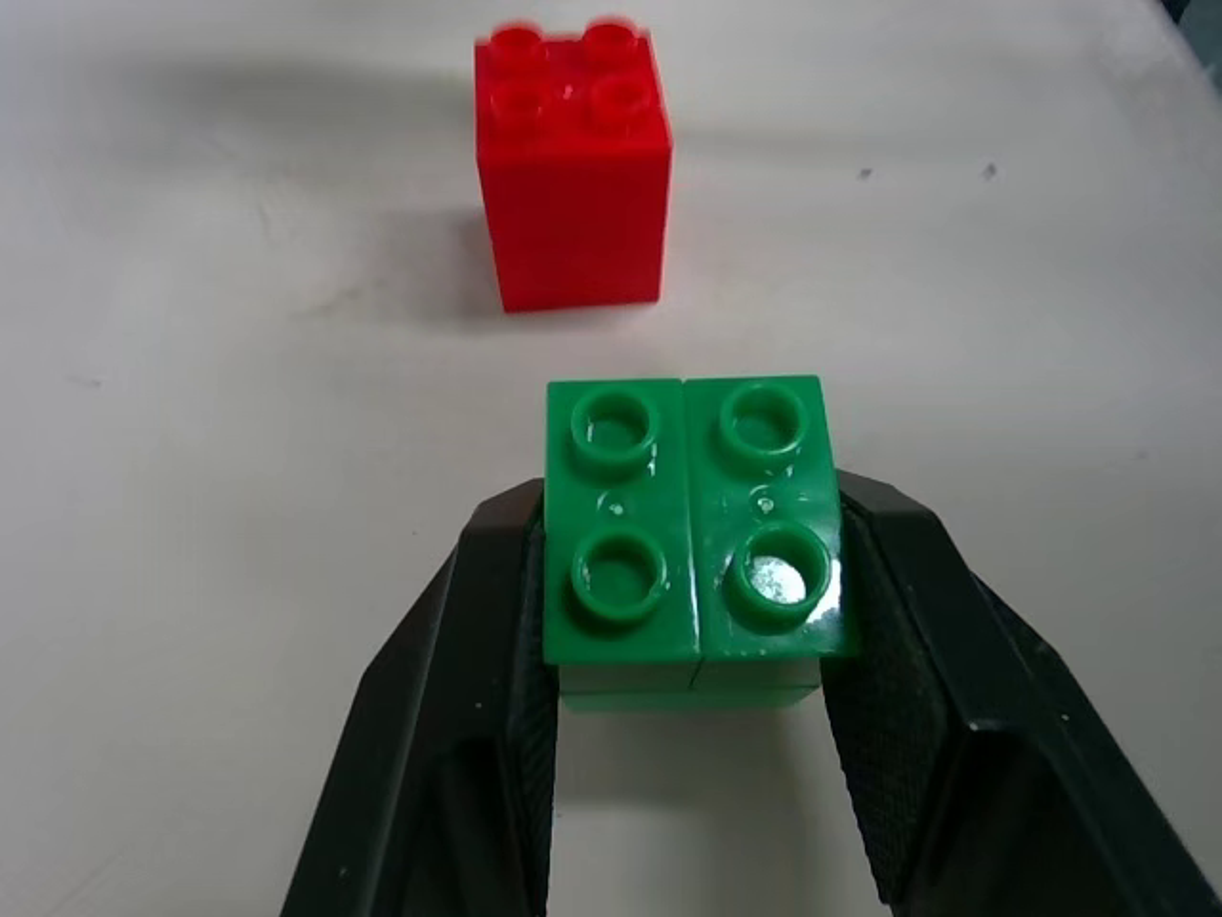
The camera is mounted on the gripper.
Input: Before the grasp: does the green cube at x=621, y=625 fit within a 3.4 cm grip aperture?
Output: yes
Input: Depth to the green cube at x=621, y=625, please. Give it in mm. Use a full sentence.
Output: Relative to the camera, the green cube at x=621, y=625 sits at a depth of 74 mm.
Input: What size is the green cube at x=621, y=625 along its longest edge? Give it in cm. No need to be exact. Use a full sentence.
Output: Tip to tip, the green cube at x=621, y=625 measures about 3 cm.
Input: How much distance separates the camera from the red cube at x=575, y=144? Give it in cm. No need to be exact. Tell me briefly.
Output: The red cube at x=575, y=144 sits 12 cm from the camera.
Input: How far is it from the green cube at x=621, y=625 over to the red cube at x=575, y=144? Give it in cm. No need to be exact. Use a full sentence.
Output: The direct distance between the green cube at x=621, y=625 and the red cube at x=575, y=144 works out to 8 cm.
